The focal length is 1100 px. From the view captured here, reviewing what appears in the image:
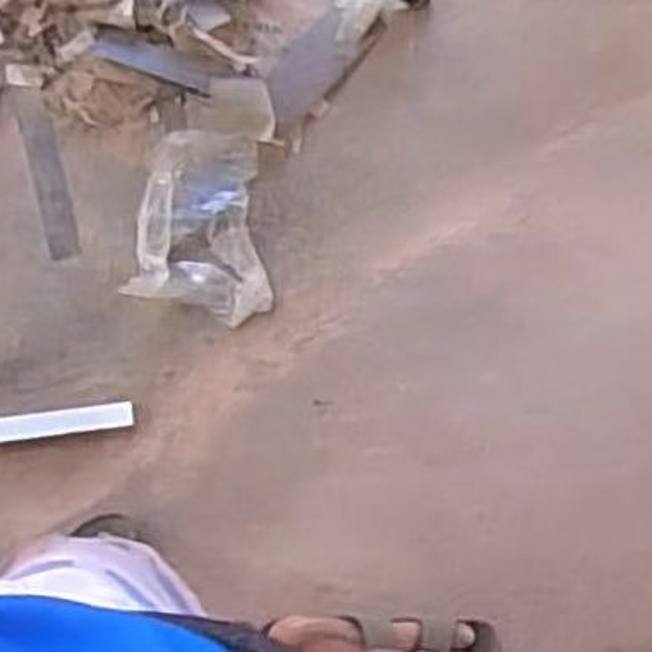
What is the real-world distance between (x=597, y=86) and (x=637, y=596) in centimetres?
71.8

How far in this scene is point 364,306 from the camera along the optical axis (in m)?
1.513

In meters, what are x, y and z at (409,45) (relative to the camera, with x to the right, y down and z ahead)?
(0.119, -0.400, 1.578)

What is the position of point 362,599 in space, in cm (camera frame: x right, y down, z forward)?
(4.6, 34.3, 136.8)

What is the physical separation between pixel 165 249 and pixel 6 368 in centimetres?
26.7

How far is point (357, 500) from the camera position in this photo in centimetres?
142.4

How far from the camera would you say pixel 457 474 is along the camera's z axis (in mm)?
1409

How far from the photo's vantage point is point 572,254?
1.479 meters

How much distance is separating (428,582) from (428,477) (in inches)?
5.32

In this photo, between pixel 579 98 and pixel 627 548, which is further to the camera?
pixel 579 98

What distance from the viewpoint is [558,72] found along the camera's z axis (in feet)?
5.139

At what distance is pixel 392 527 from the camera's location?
140.3cm

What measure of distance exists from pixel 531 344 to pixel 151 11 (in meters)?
0.682

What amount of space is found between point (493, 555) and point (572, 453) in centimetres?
16.4

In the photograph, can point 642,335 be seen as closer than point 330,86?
Yes

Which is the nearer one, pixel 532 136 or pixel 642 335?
pixel 642 335

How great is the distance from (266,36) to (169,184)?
0.813 feet

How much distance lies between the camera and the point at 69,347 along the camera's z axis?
1525 millimetres

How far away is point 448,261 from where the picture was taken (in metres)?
1.504

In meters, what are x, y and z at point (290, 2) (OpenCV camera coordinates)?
(-0.049, -0.457, 1.579)

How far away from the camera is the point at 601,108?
155.6 cm
